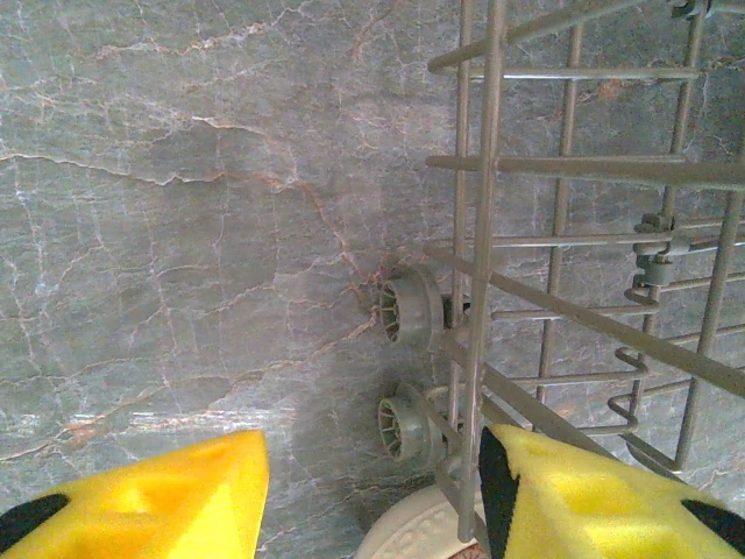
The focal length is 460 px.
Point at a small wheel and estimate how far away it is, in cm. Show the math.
Position in the image: (412, 315)
Edges: (412, 267), (412, 346)
Size in the image = 346 − 267 = 79 px
True size ≈ 3.2 cm
Distance from the camera = focal length × true size ÷ size in the image = 460 × 3.2 ÷ 79 = 18.6 cm
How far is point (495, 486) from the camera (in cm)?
8.2
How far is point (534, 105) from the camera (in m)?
0.202
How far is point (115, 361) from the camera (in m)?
0.170
